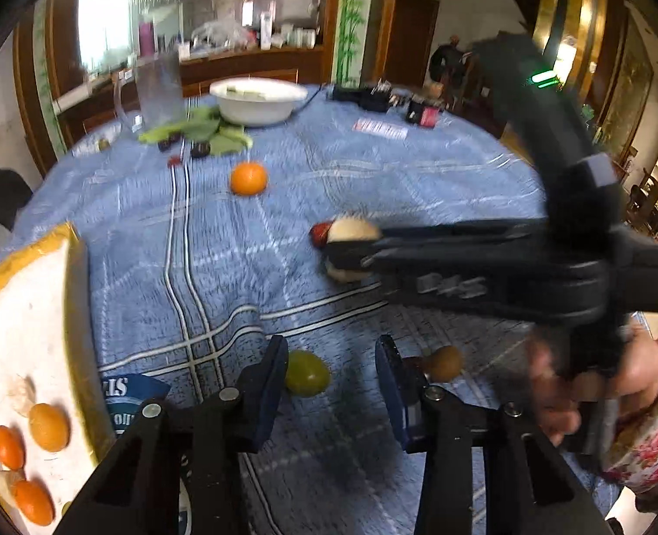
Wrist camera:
Operator: How far from the camera would you say the green fruit at <306, 373> is?
Robot: 0.125 metres
Operator: What depth does the camera see the point at <274, 229> at?
Robot: 0.212 metres
Operator: Tell me if the point at <380, 492> is farther away than the point at <153, 130>. (Y/N)
Robot: N
Operator: What's the camera's distance to the point at <490, 440>?
Robot: 0.059 metres
